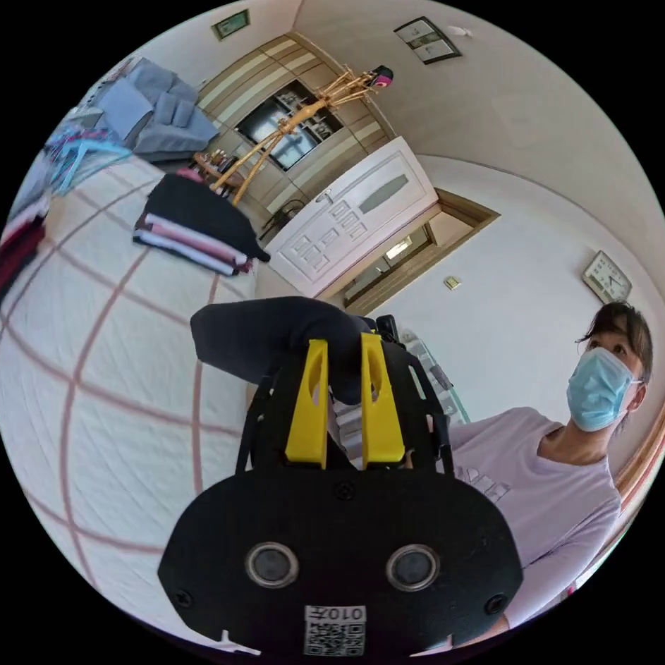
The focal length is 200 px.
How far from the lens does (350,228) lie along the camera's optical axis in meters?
2.00

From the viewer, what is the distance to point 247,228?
50.5 cm

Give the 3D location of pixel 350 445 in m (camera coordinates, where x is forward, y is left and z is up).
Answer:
(1.195, -0.122, -0.754)

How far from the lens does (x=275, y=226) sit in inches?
97.89

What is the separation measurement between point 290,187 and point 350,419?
3.41m

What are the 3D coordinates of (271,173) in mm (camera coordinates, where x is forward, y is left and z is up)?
(2481, 970, 2543)

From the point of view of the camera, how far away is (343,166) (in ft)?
8.47

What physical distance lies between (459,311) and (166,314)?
1.51 metres

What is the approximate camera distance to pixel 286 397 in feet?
0.27

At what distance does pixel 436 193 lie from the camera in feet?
5.90

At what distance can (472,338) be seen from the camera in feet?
3.60

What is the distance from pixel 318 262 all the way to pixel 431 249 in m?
2.10

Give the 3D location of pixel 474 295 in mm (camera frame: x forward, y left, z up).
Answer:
(1179, -1002, 273)

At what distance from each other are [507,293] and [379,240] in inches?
59.32

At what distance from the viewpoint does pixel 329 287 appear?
2.48 m

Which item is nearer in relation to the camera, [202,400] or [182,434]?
[182,434]

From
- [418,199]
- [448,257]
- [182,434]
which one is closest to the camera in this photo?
[182,434]

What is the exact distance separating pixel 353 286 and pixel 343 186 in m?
2.23

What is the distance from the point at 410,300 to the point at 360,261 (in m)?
1.05

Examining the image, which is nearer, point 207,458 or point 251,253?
point 207,458

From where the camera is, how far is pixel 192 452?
20.4 cm

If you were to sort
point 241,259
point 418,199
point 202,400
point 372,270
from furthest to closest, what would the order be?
point 372,270, point 418,199, point 241,259, point 202,400
